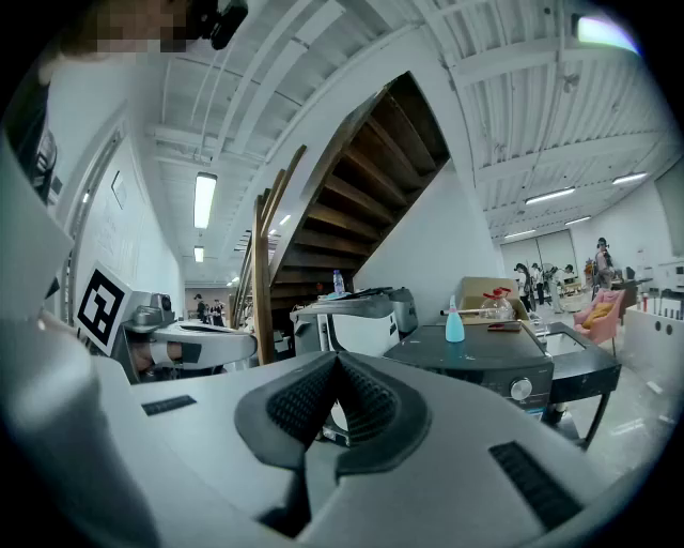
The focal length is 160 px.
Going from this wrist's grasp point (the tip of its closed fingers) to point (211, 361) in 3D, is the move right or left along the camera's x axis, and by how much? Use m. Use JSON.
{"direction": "left", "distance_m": 0.116}

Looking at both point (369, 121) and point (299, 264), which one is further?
point (299, 264)

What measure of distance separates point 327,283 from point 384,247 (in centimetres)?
93.5

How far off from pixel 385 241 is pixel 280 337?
1.868 m

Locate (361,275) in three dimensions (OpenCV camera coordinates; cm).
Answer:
(28.9, 8.4, 239.1)

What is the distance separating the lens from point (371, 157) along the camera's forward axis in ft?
4.200

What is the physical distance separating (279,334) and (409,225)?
7.110 feet

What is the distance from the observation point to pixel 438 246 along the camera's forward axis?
5.711ft

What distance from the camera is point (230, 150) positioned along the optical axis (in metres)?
1.024

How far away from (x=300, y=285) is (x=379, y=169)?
5.584 ft

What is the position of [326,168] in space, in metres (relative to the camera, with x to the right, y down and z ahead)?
(-0.116, -0.742, 1.062)

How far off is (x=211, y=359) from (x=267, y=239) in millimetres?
1829

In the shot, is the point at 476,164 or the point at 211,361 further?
the point at 476,164

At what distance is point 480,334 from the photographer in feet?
1.964

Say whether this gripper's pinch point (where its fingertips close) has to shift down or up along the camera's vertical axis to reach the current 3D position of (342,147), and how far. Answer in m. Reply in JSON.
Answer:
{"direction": "up", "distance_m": 0.915}

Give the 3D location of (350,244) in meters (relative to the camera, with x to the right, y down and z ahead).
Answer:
(0.096, -0.321, 2.012)

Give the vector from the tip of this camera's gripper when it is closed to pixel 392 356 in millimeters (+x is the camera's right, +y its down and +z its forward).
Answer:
(206, 290, 469)

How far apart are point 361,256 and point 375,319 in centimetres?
149.8

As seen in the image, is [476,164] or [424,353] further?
[476,164]

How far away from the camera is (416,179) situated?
1.644m

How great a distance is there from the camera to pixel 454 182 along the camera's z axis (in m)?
1.614

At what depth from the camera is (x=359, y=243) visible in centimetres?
216.0

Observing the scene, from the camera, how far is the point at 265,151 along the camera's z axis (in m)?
1.393

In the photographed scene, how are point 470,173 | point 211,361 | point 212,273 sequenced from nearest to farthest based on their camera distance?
point 211,361, point 470,173, point 212,273

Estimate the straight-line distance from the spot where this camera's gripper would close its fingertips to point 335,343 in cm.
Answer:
87.8

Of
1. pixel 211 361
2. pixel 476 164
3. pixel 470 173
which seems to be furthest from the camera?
pixel 470 173

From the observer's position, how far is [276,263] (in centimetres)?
157.4
